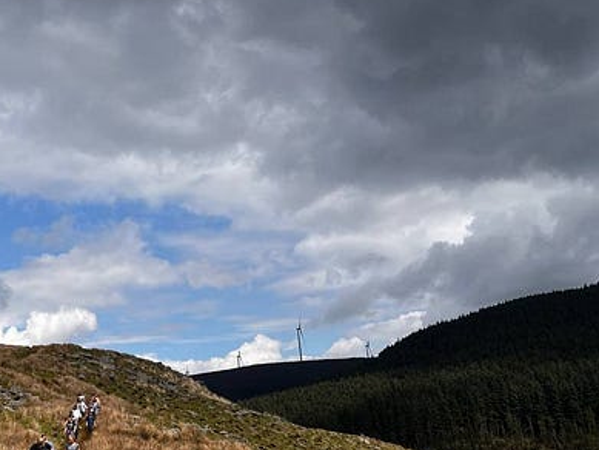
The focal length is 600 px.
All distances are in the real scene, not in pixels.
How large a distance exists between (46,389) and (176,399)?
426 inches

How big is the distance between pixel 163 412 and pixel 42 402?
9227mm

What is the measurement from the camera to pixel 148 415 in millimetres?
35060

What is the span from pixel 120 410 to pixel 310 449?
11.7 meters

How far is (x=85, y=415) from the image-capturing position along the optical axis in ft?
86.3

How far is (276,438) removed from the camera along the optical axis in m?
36.5

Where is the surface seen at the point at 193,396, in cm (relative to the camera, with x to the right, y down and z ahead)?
(-862, 1407, 4646)

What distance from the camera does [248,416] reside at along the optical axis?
1675 inches

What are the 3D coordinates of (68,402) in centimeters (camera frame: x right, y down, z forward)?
(-1335, 1035, 3220)

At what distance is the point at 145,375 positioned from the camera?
160 ft

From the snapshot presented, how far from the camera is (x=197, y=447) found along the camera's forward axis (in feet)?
88.9

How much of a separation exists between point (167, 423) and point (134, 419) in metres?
3.14

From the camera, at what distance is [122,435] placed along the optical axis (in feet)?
88.6

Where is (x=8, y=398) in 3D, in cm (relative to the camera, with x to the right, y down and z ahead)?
(-1546, 925, 2920)

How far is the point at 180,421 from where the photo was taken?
115 feet

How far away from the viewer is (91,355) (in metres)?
49.9
